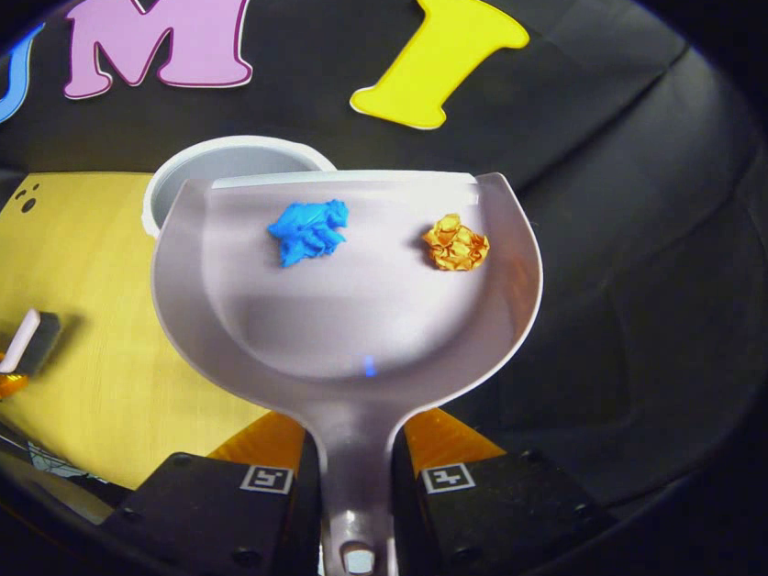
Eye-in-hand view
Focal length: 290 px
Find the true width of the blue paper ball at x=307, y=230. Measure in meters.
0.048 m
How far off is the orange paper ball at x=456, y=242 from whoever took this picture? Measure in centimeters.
17.2 cm
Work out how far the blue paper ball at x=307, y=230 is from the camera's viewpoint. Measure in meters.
0.176 m
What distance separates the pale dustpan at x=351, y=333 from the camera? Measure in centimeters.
16.7 cm
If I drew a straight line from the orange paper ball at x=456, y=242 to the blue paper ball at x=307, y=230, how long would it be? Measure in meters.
0.091 m
